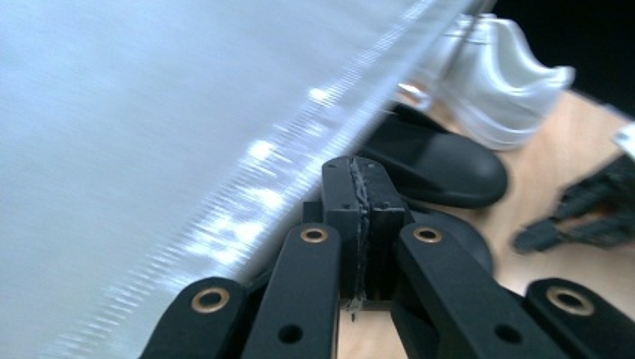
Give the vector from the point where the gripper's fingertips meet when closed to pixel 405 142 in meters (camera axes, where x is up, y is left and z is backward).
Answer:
(0.044, -0.077, -0.207)

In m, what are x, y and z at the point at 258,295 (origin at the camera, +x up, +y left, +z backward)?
(-0.024, 0.012, -0.066)

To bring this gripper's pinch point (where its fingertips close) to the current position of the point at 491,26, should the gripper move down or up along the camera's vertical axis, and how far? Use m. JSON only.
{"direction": "up", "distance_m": 0.180}

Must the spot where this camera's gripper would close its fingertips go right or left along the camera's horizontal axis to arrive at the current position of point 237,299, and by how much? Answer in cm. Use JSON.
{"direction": "left", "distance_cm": 2.4}

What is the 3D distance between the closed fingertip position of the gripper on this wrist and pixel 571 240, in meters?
0.278

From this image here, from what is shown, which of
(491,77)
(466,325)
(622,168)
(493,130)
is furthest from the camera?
(493,130)

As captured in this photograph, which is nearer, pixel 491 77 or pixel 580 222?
pixel 580 222

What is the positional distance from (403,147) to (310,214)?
0.242 meters

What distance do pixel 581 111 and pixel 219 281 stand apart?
22.82 inches

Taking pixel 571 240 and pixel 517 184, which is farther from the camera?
pixel 517 184

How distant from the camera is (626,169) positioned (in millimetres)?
270

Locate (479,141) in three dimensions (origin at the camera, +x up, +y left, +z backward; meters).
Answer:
(0.048, -0.201, -0.402)

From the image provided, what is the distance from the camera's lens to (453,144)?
32.2 cm

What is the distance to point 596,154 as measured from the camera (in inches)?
16.73

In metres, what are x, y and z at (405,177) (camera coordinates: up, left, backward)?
(0.002, -0.082, -0.306)

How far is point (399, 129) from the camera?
0.334m

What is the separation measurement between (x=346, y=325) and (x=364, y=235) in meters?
0.230

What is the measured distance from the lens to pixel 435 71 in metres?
0.409

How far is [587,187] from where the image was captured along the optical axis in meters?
0.286

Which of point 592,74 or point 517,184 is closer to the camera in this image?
point 517,184

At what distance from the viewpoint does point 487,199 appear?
309mm

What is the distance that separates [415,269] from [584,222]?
317mm

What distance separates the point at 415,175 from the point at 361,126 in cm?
17.9

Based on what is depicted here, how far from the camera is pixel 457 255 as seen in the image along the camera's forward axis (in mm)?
66

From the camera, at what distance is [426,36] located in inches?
6.83

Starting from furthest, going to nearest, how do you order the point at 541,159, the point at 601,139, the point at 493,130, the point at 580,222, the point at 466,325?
1. the point at 601,139
2. the point at 541,159
3. the point at 493,130
4. the point at 580,222
5. the point at 466,325

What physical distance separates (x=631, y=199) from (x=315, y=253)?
0.323 meters
